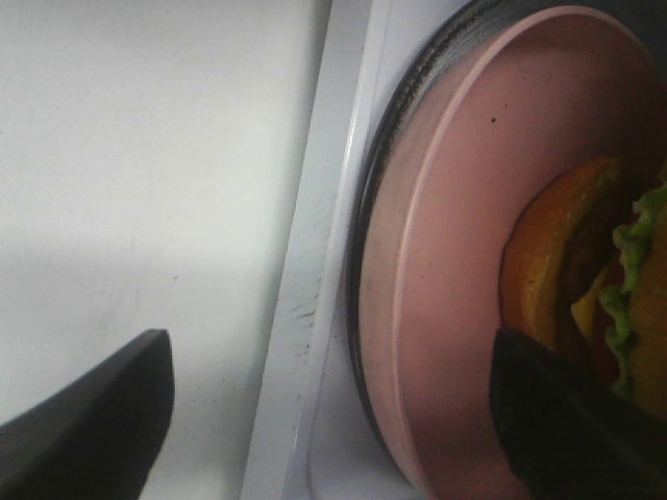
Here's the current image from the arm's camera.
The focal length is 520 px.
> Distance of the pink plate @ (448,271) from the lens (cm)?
It's about 21.7 centimetres away.
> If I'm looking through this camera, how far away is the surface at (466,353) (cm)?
Around 22.4 centimetres.
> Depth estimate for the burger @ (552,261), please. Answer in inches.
Roughly 8.1 inches from the viewpoint.
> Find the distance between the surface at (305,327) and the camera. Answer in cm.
The depth is 18.5 centimetres.
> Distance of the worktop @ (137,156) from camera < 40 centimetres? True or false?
true
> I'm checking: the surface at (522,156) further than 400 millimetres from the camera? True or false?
false
